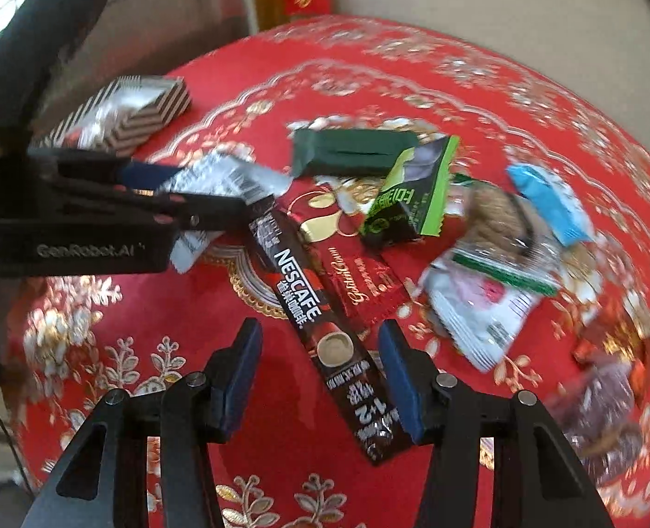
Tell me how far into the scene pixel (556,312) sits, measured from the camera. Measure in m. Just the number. 0.129
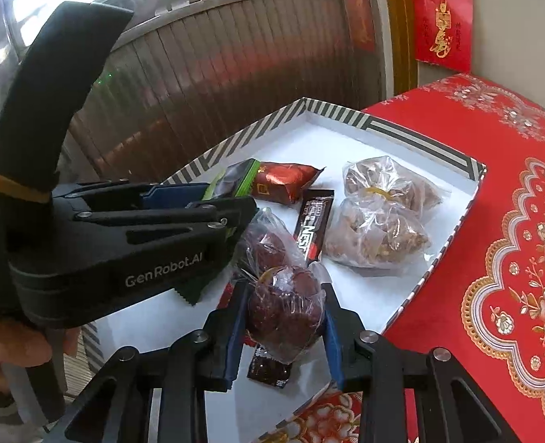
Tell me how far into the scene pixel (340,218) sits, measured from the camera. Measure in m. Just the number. 0.159
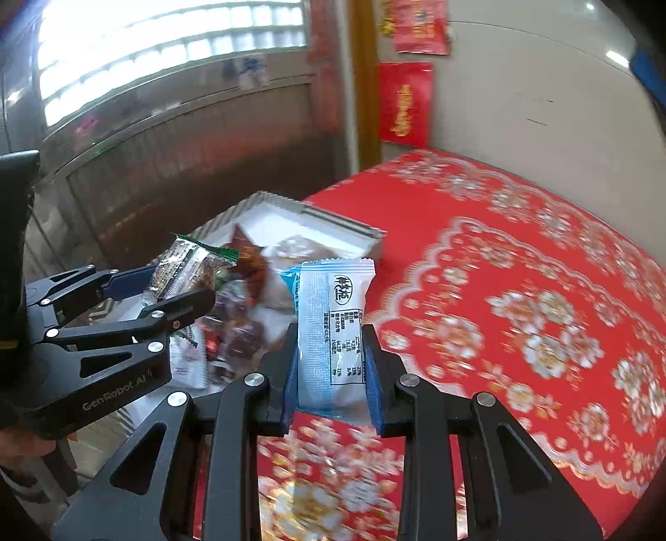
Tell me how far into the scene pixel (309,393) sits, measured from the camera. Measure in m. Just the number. 0.093
